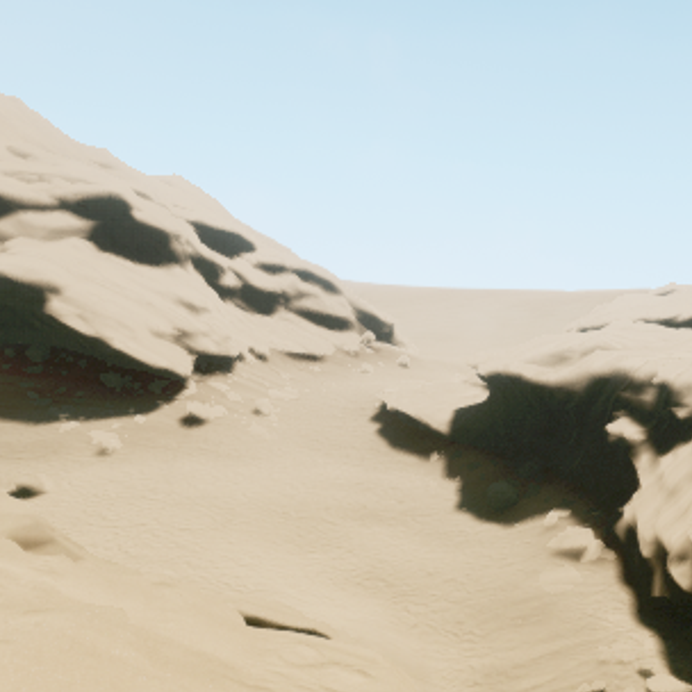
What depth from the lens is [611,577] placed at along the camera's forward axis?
2397 centimetres

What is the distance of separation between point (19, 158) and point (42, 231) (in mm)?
9041

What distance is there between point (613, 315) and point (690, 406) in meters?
20.7

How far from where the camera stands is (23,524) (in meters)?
13.1

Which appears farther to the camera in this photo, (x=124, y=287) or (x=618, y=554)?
(x=124, y=287)

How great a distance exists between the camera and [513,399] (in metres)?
36.8

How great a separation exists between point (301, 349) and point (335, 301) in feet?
28.3

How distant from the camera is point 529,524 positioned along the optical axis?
29.0 meters

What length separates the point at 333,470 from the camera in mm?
36687

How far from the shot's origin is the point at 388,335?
218ft

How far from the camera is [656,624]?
2088 cm

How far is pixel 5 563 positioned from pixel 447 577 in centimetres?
2096

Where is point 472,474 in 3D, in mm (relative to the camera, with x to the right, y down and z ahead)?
(6344, 6471, 35200)

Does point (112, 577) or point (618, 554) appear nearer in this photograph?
point (112, 577)

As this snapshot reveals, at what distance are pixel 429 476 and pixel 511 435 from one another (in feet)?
15.2

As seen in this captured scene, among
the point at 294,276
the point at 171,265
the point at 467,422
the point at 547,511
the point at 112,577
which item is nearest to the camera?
the point at 112,577

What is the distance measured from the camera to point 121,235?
5285 centimetres

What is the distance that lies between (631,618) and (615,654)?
265cm

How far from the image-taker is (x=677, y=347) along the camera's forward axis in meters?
34.0

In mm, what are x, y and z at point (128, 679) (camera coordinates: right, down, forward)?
(-1796, 2790, 5928)

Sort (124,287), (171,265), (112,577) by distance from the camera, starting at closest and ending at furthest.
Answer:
(112,577), (124,287), (171,265)

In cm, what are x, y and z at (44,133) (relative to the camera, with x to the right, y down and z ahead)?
(-2278, -1545, 6581)

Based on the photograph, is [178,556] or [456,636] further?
[178,556]
